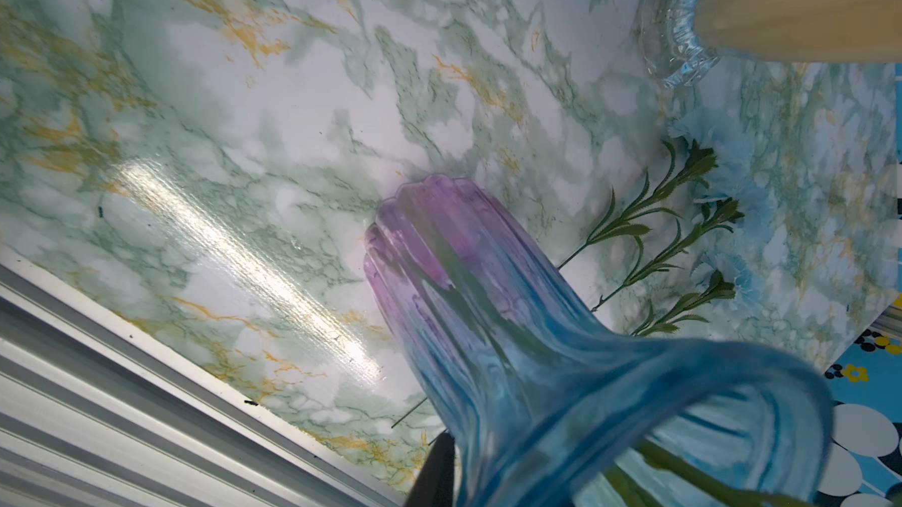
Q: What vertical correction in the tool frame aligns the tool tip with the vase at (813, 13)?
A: 11.6 cm up
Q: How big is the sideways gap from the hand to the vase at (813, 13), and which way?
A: 16.6 cm right
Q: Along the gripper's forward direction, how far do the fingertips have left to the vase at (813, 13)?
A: 14.2 cm
